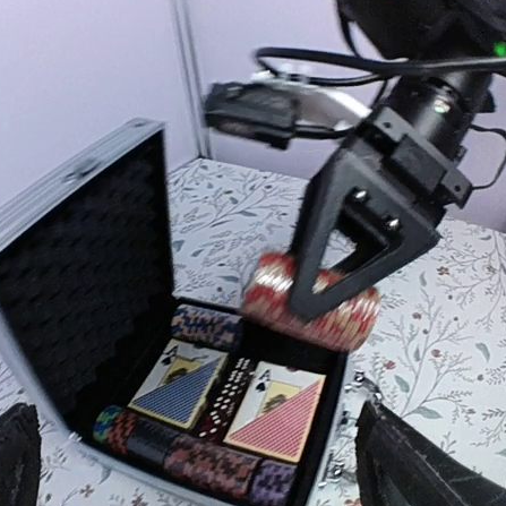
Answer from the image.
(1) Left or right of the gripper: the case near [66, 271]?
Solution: left
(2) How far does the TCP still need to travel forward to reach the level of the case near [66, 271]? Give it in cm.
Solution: 16.9 centimetres
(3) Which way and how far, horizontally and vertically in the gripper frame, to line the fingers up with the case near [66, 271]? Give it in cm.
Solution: left by 9.6 centimetres, down by 5.3 centimetres
